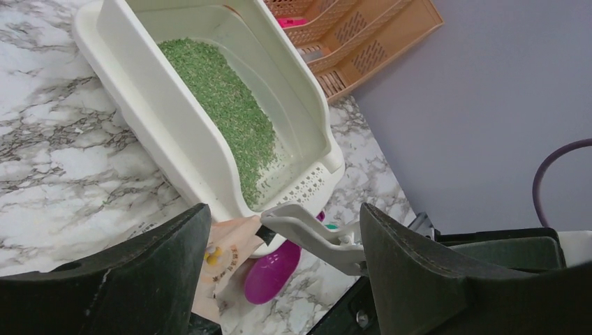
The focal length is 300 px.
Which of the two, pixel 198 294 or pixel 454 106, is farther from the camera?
pixel 454 106

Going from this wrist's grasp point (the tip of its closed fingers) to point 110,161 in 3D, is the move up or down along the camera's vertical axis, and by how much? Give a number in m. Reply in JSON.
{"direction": "up", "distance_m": 0.031}

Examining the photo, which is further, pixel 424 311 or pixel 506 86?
pixel 506 86

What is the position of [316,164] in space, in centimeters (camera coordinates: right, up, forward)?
(3.0, 1.1, 51.9)

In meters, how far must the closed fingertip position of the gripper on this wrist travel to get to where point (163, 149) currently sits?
0.252

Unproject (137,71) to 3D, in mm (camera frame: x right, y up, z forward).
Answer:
(-184, 113, 342)

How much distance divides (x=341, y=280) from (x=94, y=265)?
0.534 meters

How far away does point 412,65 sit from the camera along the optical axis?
736 millimetres

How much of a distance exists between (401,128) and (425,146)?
0.079m

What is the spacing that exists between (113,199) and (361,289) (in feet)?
1.472

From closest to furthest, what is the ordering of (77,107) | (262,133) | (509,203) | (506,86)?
(77,107)
(262,133)
(506,86)
(509,203)

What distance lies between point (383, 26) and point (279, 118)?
1.171 ft

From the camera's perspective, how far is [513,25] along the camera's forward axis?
596 mm

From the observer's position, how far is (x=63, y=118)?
0.369 meters

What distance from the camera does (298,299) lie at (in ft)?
1.601

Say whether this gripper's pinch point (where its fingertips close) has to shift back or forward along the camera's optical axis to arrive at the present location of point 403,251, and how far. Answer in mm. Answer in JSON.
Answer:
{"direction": "back", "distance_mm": 61}

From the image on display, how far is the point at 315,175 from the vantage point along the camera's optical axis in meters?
0.498

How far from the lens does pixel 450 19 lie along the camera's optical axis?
658 millimetres

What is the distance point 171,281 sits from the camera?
101 millimetres

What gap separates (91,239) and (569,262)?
0.439 meters

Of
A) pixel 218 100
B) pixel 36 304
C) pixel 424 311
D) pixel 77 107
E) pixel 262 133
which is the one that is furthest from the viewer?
pixel 262 133

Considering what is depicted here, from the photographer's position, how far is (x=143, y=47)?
0.323 m

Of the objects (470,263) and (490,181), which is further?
(490,181)

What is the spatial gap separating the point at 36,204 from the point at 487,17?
2.674 ft

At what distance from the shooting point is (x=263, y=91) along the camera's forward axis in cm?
57.2

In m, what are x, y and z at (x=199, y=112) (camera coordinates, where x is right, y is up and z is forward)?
(-0.109, 0.064, 0.329)

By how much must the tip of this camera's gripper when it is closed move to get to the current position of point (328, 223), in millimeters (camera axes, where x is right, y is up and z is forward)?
(65, -85, 445)
